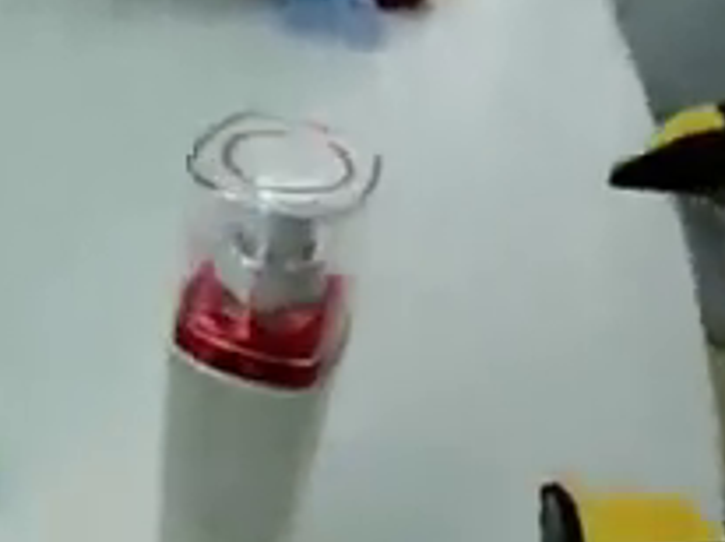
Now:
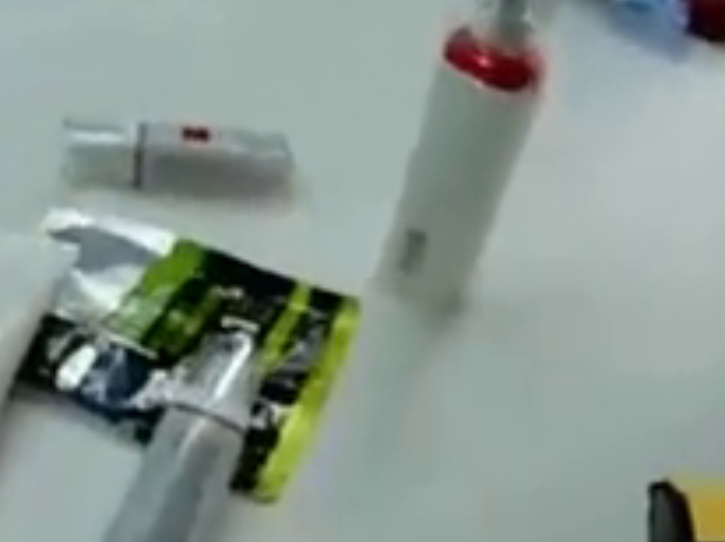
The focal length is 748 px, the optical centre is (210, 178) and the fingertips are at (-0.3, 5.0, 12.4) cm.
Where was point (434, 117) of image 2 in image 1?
[172, 423]
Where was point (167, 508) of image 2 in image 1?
out of view
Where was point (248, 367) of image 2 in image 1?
out of view
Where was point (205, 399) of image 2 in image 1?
out of view
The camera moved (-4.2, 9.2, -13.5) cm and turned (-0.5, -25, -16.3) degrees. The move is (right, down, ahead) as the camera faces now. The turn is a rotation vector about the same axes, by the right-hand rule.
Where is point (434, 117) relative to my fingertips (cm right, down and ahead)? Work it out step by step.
Same point in image 1: (172, 423)
Lens distortion: small
Corrected for the turn = (172, 423) rotated by (0.5, 25, 16.3) degrees = (435, 456)
Shift in y = 456 − 117 = 339 px
Pixels from centre = 456 − 178 = 278 px
Depth = (focal length × move down − pixels from centre × move ahead) / shift = (748 × 9.2 − 278 × (-13.5)) / 339 = (6881.6 − (-3753)) / 339 = 10634.6 / 339 = 31.4 cm
Right of the camera ≈ 9.7 cm
Down from the camera ≈ -2.6 cm
From the fingertips = (right, down, depth) − fingertips = (9.7, -2.6, 31.4) − (-0.3, 5.0, 12.4) = (10.0, -7.6, 19.0) cm
Is that point where the fingertips would close? no
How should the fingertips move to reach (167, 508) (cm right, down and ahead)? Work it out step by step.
Same point in image 1: out of view, so can't triangulate
Estimated depth ≈ 20.9 cm
Right of the camera ≈ -1.3 cm
Down from the camera ≈ 9.9 cm
From the fingertips = (right, down, depth) − fingertips = (-1.3, 9.9, 20.9) − (-0.3, 5.0, 12.4) = (-1.0, 4.9, 8.5) cm
Is that point where the fingertips would close? no
